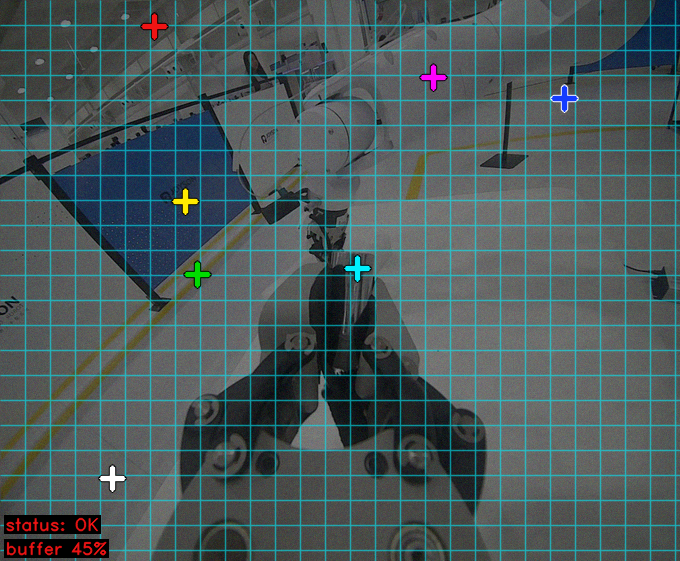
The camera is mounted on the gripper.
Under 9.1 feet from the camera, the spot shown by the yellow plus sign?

yep

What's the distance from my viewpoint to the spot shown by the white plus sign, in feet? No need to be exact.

3

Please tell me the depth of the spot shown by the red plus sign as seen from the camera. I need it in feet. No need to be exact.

13

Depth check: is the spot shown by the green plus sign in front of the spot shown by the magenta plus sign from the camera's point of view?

nope

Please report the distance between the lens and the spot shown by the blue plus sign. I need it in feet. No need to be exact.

10

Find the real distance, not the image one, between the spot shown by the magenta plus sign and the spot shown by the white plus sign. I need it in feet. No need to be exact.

5

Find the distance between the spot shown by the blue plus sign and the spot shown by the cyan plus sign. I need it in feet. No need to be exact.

16

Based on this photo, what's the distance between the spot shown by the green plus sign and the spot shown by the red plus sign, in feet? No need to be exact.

16

